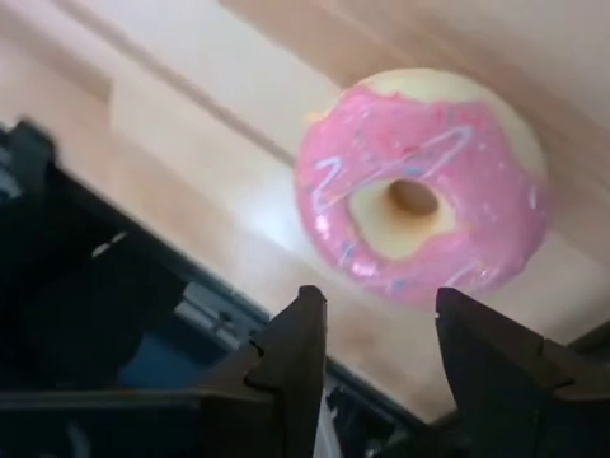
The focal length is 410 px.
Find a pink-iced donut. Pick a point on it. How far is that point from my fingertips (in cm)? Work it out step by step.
Where the fingertips would meet: pixel (381, 301), depth ≈ 10.9 cm
Pink-iced donut: pixel (421, 171), depth ≈ 11.8 cm
Forward = object depth - fingertip depth = 11.8 - 10.9 = 0.9 cm
Right of the fingertips ≈ 1.2 cm
Down from the fingertips ≈ -3.6 cm
Total distance = √(forward² + right² + down²) = √(0.9² + 1.2² + (-3.6)²) = 3.9 cm
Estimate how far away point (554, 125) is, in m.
0.131
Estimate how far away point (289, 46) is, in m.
0.150
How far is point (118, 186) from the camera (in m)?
0.237
